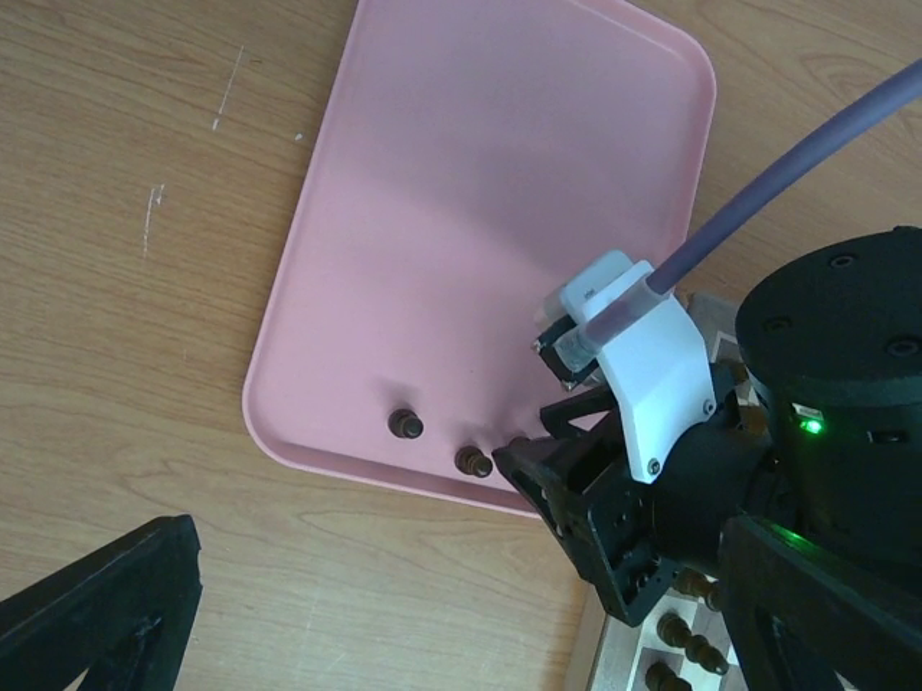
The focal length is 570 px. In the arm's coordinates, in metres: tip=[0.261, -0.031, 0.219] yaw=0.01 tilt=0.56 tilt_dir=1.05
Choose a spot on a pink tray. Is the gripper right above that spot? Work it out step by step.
Pink tray: pixel (510, 140)
Spot straight below the gripper: (338, 431)
Offset right in the image ≈ 0.095 m
Offset up in the image ≈ 0.163 m
Image right, in the arm's axes = (cos(yaw), sin(yaw)) = (cos(0.01), sin(0.01)) = (1.000, 0.010)
Image up, in the arm's axes = (-sin(yaw), cos(yaw)) = (-0.010, 1.000)
Move = offset right × image right + offset up × image up = 0.095 × (1.000, 0.010) + 0.163 × (-0.010, 1.000) = (0.093, 0.164) m
Goal = tip + move = (0.261, -0.031) + (0.093, 0.164) = (0.354, 0.133) m
Distance to move = √(0.093² + 0.164²) = 0.189 m
Lined up (within 0.02 m)? 0.189 ≥ 0.02, so no
